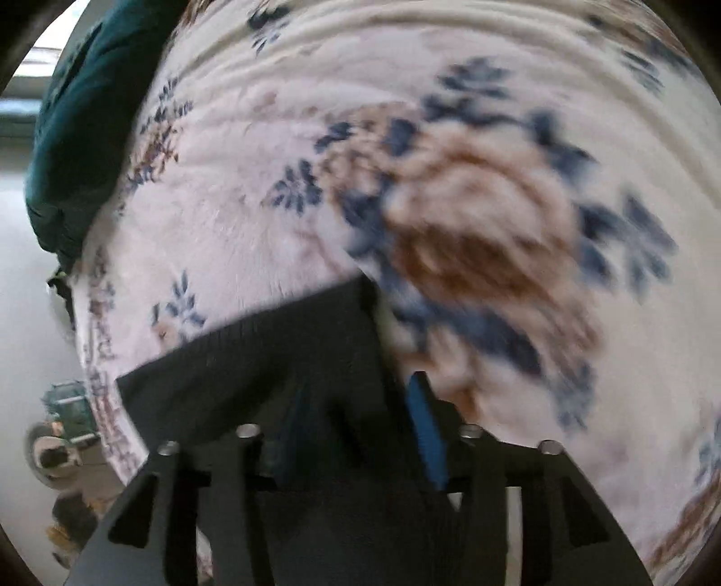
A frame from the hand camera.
* **distance between the black garment at (x=270, y=360) and pixel (x=200, y=455):** 6.8cm
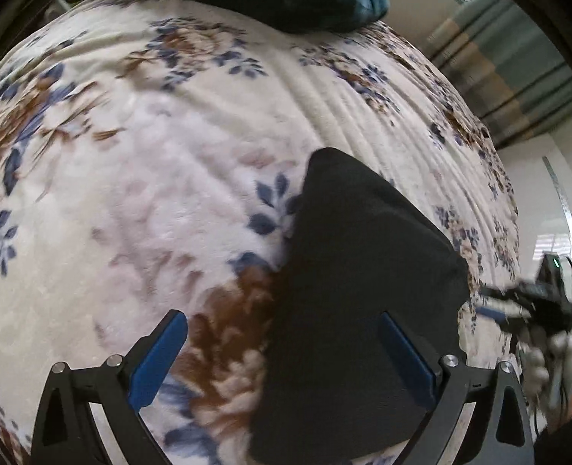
* **distance between the white floral blanket at (x=147, y=212) and pixel (x=95, y=318):** 8.9cm
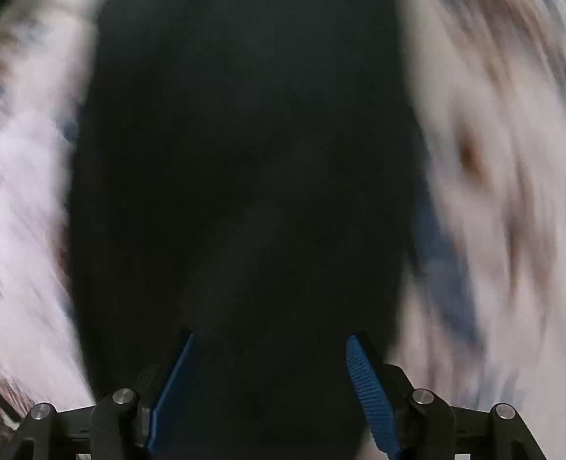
* **distance between the garment at (x=245, y=172) and pixel (x=245, y=43):** 5.1cm
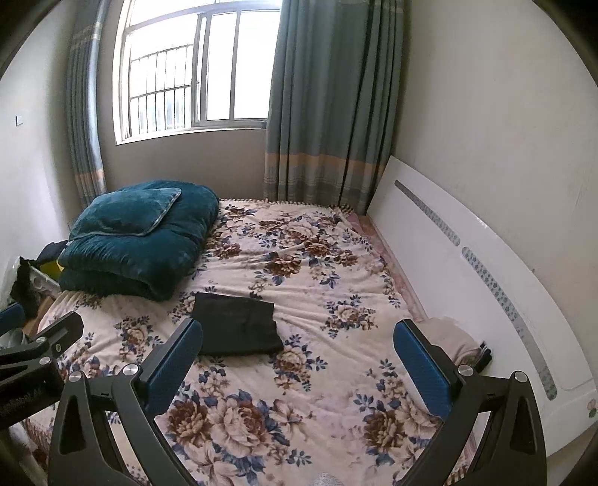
* **distance between pixel (x=413, y=253) and the dark folded garment at (x=237, y=324):** 92.6cm
